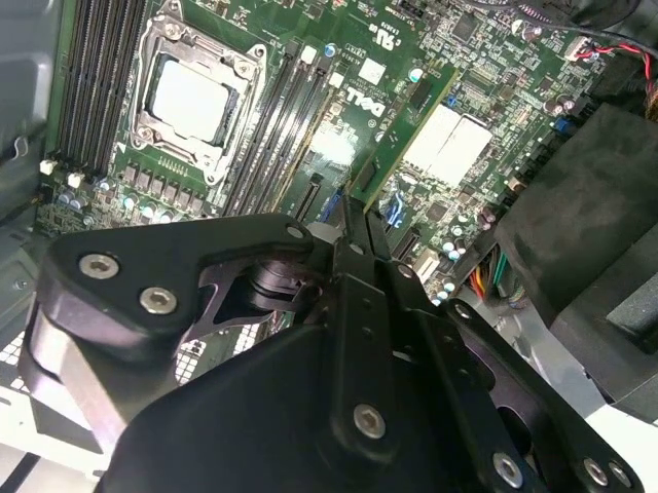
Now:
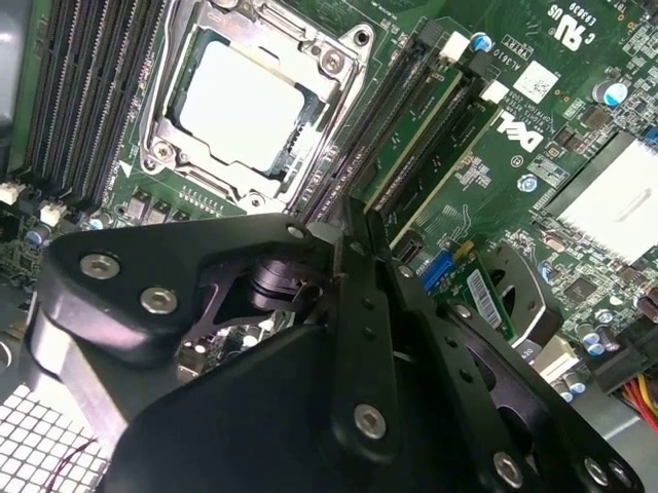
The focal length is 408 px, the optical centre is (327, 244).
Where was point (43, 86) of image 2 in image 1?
[66, 96]
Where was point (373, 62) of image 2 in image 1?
[269, 66]
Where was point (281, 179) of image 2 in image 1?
[221, 146]
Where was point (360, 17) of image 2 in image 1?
[257, 39]
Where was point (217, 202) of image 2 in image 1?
[183, 166]
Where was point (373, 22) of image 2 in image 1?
[265, 41]
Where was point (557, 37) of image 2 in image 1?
[378, 43]
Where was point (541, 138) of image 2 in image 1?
[383, 107]
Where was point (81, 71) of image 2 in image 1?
[89, 84]
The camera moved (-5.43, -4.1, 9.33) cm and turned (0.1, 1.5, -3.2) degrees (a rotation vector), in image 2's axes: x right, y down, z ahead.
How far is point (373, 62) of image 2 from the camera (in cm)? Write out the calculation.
In image 1: (269, 66)
Lens distortion: small
Without the rotation = (269, 66) rotated by (-0.1, -1.5, 3.2) degrees = (268, 63)
Disparity in x = 268 - 373 = -105 px
Pixels from centre = 268 - 327 = -59 px
Depth = (focal length × move right - pixels from centre × move ahead) / disparity = (408 × (-5.43) - (-59) × 9.33) / (-105) = (-2215.44 - (-550.47)) / (-105) = -1664.97 / (-105) = 15.9 cm
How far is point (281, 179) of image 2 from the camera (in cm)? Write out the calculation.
In image 1: (221, 146)
Lens distortion: small
Without the rotation = (221, 146) rotated by (-0.1, -1.5, 3.2) degrees = (215, 140)
Disparity in x = 215 - 281 = -66 px
Pixels from centre = 215 - 327 = -112 px
Depth = (focal length × move right - pixels from centre × move ahead) / disparity = (408 × (-5.43) - (-112) × 9.33) / (-66) = (-2215.44 - (-1044.96)) / (-66) = -1170.48 / (-66) = 17.7 cm
